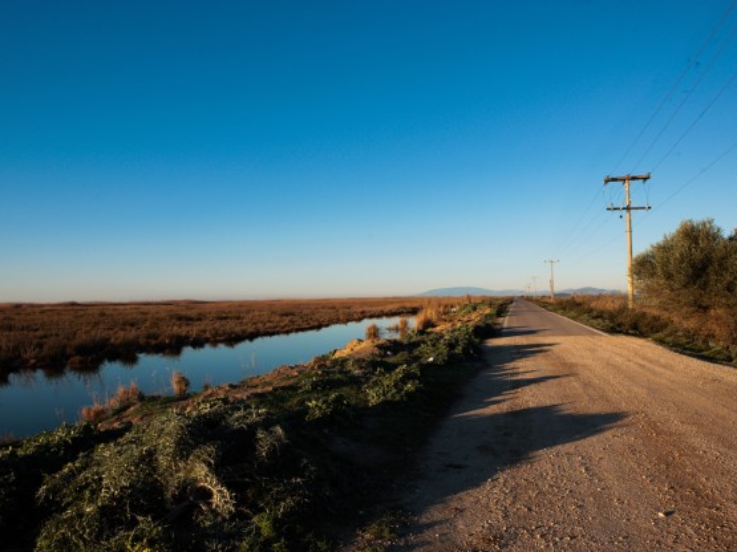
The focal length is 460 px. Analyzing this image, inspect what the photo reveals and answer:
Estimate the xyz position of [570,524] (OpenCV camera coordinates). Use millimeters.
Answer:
(1998, 2478, 4628)

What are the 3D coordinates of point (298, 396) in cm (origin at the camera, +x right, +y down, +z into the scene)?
(-153, 260, 979)

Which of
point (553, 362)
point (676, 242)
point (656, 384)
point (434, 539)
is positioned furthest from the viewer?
point (676, 242)

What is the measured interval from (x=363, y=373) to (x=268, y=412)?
4.57m

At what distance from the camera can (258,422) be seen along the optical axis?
5.93 m

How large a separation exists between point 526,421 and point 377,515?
4.46 metres

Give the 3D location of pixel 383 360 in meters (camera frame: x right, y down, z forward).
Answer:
(0.44, 2.66, 14.40)

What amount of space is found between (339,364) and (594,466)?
27.7 ft

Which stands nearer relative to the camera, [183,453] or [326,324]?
[183,453]

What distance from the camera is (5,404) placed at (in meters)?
15.2

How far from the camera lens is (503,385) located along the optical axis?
38.6 ft

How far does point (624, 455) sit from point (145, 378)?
730 inches

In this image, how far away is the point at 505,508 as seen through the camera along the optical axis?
5.01 metres

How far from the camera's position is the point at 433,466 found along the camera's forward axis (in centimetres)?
639

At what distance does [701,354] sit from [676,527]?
14993 mm

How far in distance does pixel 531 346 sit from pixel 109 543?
696 inches

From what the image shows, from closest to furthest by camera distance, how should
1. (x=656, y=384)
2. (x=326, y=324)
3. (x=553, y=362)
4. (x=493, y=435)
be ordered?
(x=493, y=435) < (x=656, y=384) < (x=553, y=362) < (x=326, y=324)

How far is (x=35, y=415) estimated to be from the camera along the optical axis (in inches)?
533

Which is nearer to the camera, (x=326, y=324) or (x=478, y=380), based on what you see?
(x=478, y=380)

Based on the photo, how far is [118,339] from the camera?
91.0ft

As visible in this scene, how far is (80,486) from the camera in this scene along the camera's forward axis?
4.83 meters

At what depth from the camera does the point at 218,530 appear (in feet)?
14.2

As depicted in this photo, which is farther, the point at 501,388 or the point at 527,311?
the point at 527,311
